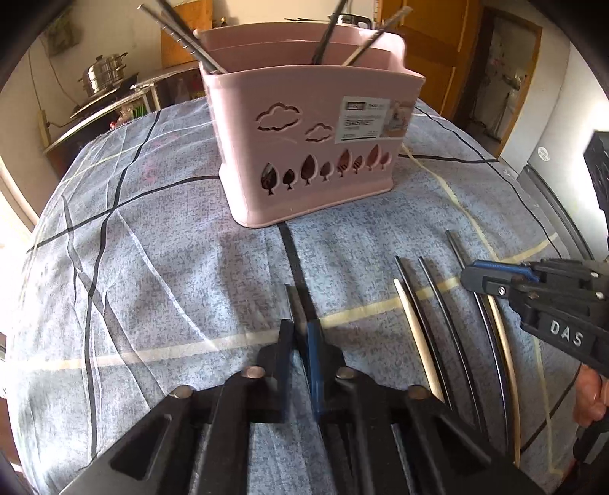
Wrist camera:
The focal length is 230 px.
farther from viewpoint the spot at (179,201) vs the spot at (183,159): The spot at (183,159).
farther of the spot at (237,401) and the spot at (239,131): The spot at (239,131).
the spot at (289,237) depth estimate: 0.159 m.
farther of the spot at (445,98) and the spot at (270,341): The spot at (445,98).
